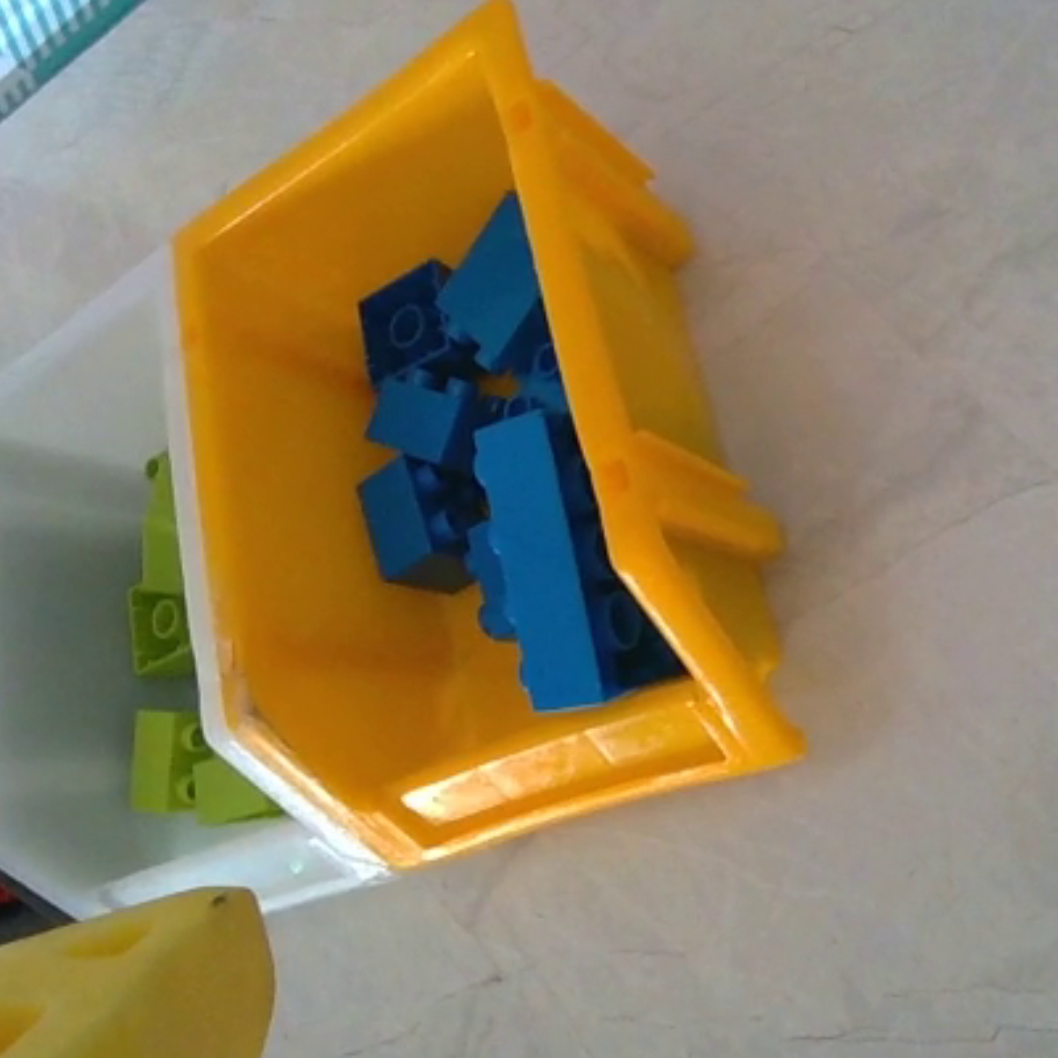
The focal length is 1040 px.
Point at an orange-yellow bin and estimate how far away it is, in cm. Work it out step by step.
Position in the image: (370, 689)
Edge pixels: (360, 103), (556, 818)
Size in pixels = sqrt((556 - 360)^2 + (818 - 103)^2) = 741 px
True size: about 18.1 cm
Depth = focal length * true size / size in pixels = 1040 * 18.1 / 741 = 25.4 cm
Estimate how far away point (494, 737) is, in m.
0.297
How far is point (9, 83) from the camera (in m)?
0.524
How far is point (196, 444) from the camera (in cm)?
26.8
